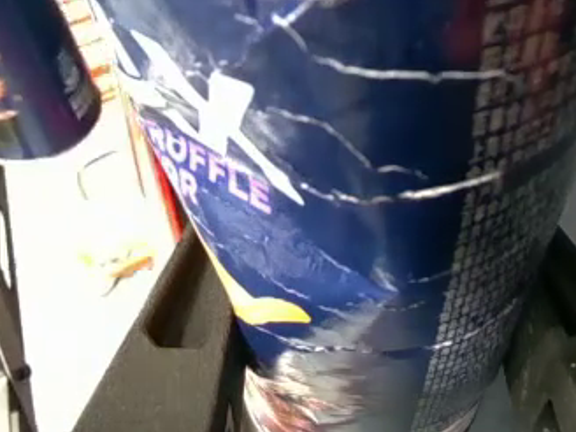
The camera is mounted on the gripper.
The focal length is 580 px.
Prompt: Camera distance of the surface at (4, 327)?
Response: Roughly 0.410 m.

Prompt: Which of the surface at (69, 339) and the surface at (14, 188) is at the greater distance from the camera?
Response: The surface at (14, 188) is further away.

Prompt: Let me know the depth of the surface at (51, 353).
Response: It's 0.427 m away.

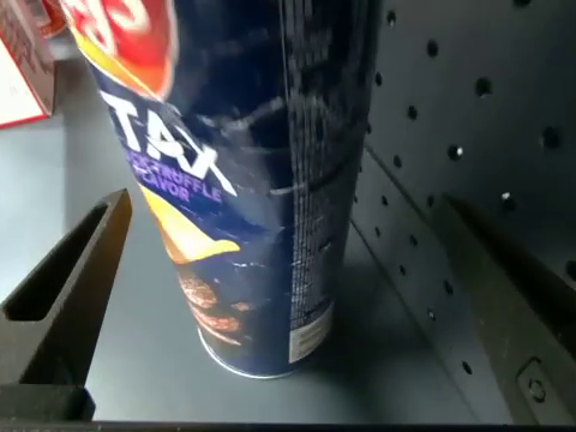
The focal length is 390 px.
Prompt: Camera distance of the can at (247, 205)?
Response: Roughly 0.095 m.

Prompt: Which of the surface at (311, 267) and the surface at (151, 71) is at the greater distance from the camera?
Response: The surface at (311, 267) is further away.

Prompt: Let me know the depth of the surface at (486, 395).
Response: It's 0.165 m away.

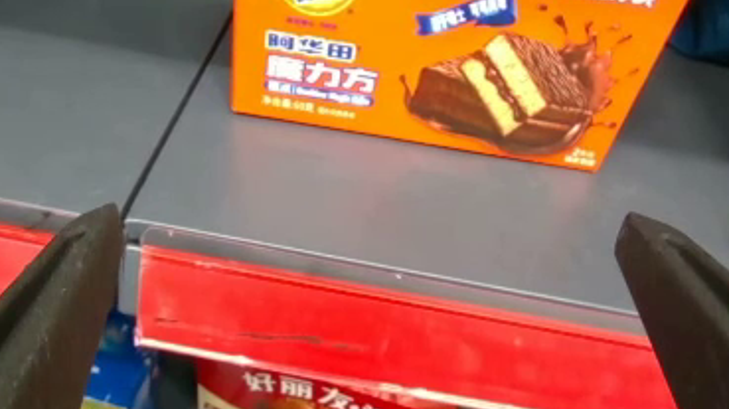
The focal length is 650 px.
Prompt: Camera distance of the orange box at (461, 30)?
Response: Roughly 0.279 m.

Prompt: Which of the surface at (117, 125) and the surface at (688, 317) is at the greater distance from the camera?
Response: The surface at (117, 125) is further away.

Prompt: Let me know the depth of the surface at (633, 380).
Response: It's 0.255 m away.

